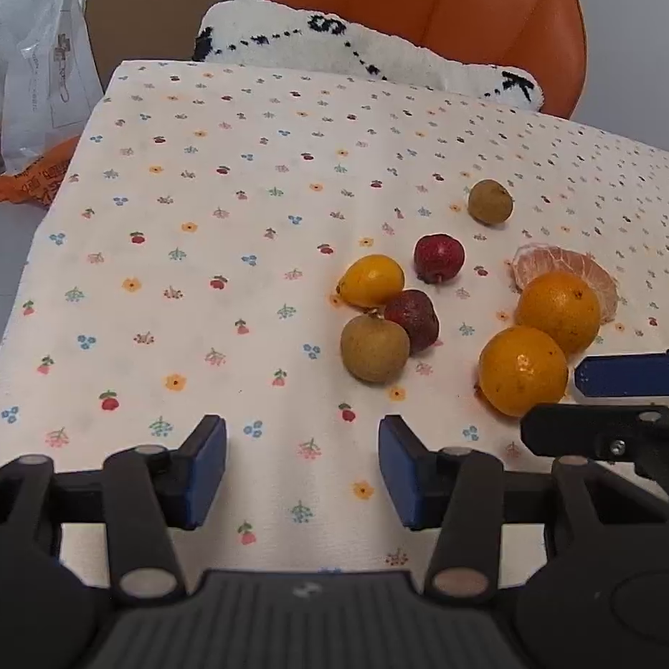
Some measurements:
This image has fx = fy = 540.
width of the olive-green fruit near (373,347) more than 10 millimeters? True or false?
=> true
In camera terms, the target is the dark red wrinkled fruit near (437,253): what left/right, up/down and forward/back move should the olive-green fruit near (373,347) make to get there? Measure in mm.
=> right: 37, up: 40, forward: 50
